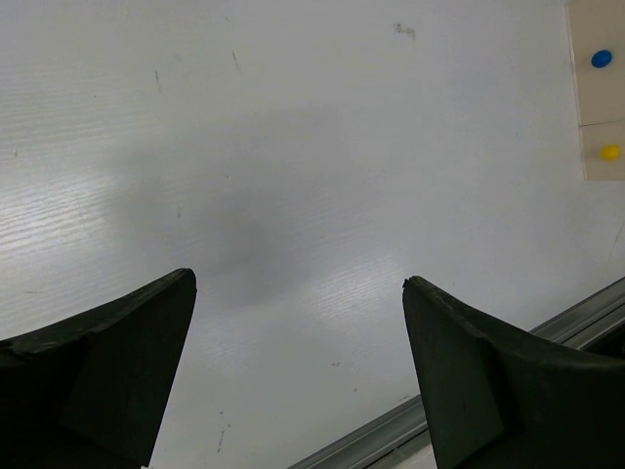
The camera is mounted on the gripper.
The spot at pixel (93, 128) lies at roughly 27.7 centimetres from the camera.
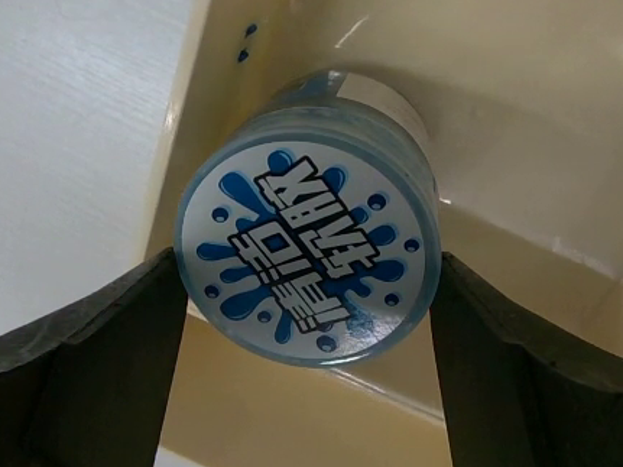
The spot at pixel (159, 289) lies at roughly 12.7 centimetres from the camera.
